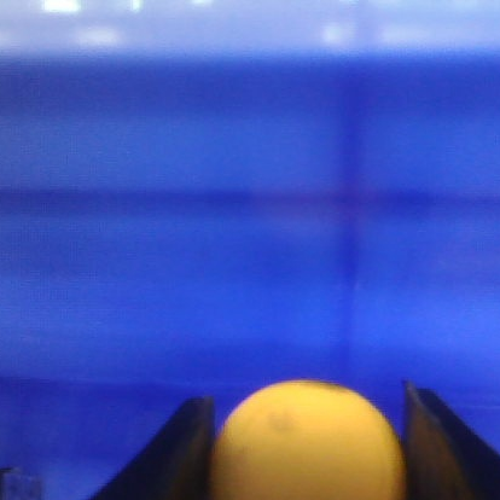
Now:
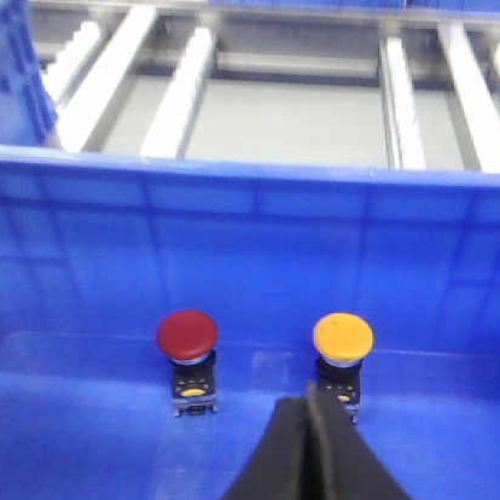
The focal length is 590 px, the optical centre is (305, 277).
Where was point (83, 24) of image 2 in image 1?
out of view
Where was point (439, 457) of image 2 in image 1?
out of view
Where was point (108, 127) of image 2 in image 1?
out of view
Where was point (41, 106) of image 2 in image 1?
out of view
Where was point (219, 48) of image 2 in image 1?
out of view
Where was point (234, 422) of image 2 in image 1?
out of view
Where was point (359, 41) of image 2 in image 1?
out of view
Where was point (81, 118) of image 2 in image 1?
out of view
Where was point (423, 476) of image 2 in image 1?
out of view
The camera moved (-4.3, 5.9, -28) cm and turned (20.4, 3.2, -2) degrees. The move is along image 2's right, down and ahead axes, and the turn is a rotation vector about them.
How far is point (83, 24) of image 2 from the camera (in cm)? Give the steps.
In image 1: out of view, so can't triangulate
Estimated depth ~ 86.7 cm
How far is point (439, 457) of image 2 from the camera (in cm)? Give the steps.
In image 1: out of view, so can't triangulate
Estimated depth ~ 38.6 cm
